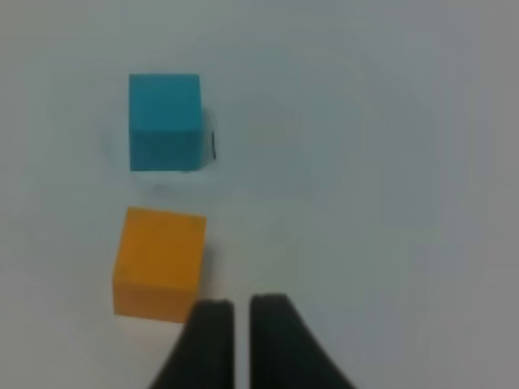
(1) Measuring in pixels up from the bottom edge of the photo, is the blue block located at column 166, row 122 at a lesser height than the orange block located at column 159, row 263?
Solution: No
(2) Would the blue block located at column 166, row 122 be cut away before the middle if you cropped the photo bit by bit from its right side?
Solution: No
